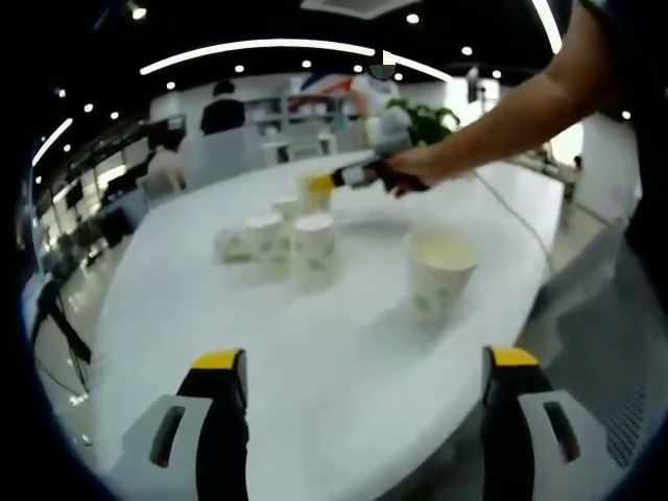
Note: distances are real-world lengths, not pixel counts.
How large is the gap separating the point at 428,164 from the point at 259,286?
1.018ft

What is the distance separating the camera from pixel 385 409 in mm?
153

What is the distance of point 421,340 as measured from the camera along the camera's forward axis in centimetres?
21.2

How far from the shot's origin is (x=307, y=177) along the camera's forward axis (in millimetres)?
363

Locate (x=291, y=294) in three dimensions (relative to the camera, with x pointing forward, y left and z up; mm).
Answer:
(275, 82, -50)

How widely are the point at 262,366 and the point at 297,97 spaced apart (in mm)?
5830

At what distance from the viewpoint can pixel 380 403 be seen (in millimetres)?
159

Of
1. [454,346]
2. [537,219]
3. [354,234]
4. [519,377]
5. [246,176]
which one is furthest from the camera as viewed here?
[246,176]

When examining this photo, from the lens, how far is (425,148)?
0.314 metres

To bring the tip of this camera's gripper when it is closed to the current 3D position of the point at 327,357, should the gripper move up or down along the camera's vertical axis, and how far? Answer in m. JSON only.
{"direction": "down", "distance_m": 0.048}

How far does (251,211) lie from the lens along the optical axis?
0.530m

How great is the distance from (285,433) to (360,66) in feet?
23.141

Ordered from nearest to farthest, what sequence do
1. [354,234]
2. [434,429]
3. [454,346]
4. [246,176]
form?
[434,429]
[454,346]
[354,234]
[246,176]

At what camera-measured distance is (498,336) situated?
0.666ft

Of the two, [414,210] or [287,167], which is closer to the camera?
[414,210]

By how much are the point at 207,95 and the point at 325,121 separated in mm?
3073

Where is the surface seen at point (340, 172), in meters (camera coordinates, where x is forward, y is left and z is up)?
(0.343, 0.024, 0.135)

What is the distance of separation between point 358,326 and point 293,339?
0.234 ft

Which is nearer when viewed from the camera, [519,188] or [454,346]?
[454,346]

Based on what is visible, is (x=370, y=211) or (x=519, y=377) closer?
(x=519, y=377)

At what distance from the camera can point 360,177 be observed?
1.099 feet

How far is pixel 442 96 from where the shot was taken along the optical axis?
176.97 inches

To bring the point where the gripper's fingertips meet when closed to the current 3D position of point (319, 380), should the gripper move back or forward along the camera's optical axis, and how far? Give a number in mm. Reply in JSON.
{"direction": "forward", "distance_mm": 55}

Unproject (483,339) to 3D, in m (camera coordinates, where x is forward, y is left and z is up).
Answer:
(0.203, -0.140, -0.092)

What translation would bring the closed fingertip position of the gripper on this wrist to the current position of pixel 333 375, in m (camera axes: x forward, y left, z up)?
(0.060, 0.018, -0.060)

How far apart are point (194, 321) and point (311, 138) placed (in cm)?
311.0

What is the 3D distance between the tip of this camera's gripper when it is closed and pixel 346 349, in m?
0.095
